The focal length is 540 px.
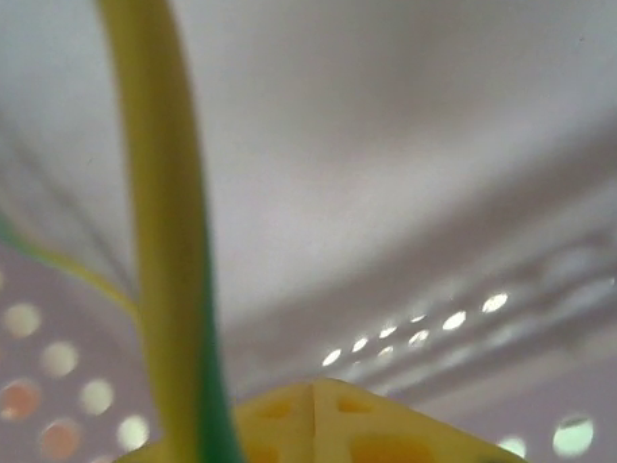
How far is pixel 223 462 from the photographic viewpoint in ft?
0.239

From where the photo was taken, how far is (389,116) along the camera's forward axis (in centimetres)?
11.2

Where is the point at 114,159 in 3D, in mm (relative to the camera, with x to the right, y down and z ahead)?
(-50, -18, 136)

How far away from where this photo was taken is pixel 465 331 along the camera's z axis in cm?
13.0

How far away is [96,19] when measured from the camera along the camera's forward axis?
0.118 meters

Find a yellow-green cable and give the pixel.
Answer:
(161, 193)

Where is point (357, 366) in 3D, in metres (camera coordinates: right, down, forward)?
(0.013, 0.036, 0.146)

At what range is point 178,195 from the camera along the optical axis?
132mm

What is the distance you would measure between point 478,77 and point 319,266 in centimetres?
5.8

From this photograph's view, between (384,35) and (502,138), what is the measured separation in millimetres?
32

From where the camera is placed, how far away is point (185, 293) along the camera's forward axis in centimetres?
14.3

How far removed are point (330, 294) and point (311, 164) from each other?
3.5 centimetres

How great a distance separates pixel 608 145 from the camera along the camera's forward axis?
0.103 metres

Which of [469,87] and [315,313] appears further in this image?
[315,313]

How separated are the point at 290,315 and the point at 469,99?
7.2 centimetres

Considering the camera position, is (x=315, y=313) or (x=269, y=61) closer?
(x=269, y=61)

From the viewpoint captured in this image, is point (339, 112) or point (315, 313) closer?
point (339, 112)

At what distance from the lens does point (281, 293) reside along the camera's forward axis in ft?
0.464
